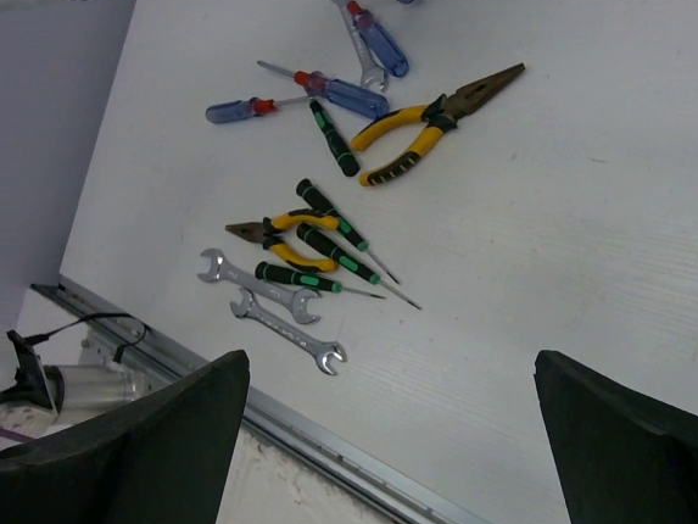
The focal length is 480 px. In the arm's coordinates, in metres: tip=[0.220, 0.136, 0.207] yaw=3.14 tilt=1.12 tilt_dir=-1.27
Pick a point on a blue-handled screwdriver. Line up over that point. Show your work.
Blue-handled screwdriver: pixel (342, 94)
Spot straight below the gripper: (554, 370)
Gap right in the image ≈ -0.168 m
Gap up in the image ≈ 0.256 m
Image right, in the arm's axes = (cos(yaw), sin(yaw)) = (cos(3.14), sin(3.14)) = (-1.000, 0.002)
Image up, in the arm's axes = (-sin(yaw), cos(yaw)) = (-0.002, -1.000)
Move = gap right × image right + gap up × image up = -0.168 × (-1.000, 0.002) + 0.256 × (-0.002, -1.000) = (0.167, -0.256) m
New position = tip + move = (0.220, 0.136) + (0.167, -0.256) = (0.387, -0.120) m
Length of the move = √(0.167² + (-0.256)²) = 0.306 m
Lined up before the move (within 0.02 m)? 0.306 ≥ 0.02, so no
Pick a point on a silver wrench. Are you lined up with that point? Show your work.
Silver wrench: pixel (372, 76)
Spot straight below the gripper: (554, 370)
Gap right in the image ≈ -0.143 m
Gap up in the image ≈ 0.272 m
Image right, in the arm's axes = (cos(yaw), sin(yaw)) = (cos(3.14), sin(3.14)) = (-1.000, 0.002)
Image up, in the arm's axes = (-sin(yaw), cos(yaw)) = (-0.002, -1.000)
Move = gap right × image right + gap up × image up = -0.143 × (-1.000, 0.002) + 0.272 × (-0.002, -1.000) = (0.142, -0.272) m
New position = tip + move = (0.220, 0.136) + (0.142, -0.272) = (0.362, -0.136) m
Length of the move = √(0.142² + (-0.272)²) = 0.307 m
Lined up (within 0.02 m)? 0.307 ≥ 0.02, so no
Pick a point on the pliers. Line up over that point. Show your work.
Pliers: pixel (442, 113)
Spot straight below the gripper: (554, 370)
Gap right in the image ≈ -0.070 m
Gap up in the image ≈ 0.207 m
Image right, in the arm's axes = (cos(yaw), sin(yaw)) = (cos(3.14), sin(3.14)) = (-1.000, 0.002)
Image up, in the arm's axes = (-sin(yaw), cos(yaw)) = (-0.002, -1.000)
Move = gap right × image right + gap up × image up = -0.070 × (-1.000, 0.002) + 0.207 × (-0.002, -1.000) = (0.070, -0.207) m
New position = tip + move = (0.220, 0.136) + (0.070, -0.207) = (0.290, -0.071) m
Length of the move = √(0.070² + (-0.207)²) = 0.219 m
Lined up before the move (within 0.02 m)? 0.219 ≥ 0.02, so no
